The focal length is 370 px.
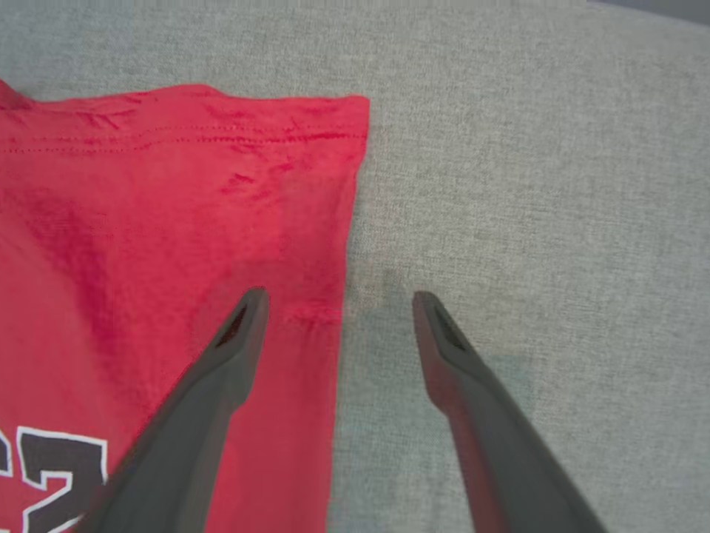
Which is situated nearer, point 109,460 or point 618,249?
point 109,460

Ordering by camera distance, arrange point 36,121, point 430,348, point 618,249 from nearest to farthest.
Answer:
point 430,348
point 36,121
point 618,249

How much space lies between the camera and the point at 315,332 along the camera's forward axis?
16.3cm

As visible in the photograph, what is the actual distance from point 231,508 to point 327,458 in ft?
0.16

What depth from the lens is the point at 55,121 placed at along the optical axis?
0.15 metres

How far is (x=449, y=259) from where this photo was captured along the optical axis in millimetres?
169

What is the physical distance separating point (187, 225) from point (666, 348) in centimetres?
23.6

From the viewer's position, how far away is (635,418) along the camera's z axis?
184 mm

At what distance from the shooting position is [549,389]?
177 millimetres

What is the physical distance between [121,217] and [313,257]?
8.9cm

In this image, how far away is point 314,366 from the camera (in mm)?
163

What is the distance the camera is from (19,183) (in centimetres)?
14.8

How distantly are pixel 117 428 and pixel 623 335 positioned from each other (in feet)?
0.79

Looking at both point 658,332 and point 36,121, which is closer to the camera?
point 36,121

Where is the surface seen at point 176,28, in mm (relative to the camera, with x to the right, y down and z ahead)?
(-84, -113, 161)

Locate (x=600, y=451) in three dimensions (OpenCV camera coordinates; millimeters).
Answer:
(119, 90, 182)

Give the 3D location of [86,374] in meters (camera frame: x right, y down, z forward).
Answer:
(-0.120, 0.049, 0.151)

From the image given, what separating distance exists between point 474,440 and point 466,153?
0.446 ft

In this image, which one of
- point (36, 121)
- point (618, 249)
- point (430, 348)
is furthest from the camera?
point (618, 249)

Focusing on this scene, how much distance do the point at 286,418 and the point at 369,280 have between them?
0.07 m

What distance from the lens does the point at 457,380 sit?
0.08 metres

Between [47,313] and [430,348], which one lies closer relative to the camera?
[430,348]

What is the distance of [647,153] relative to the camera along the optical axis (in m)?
0.18
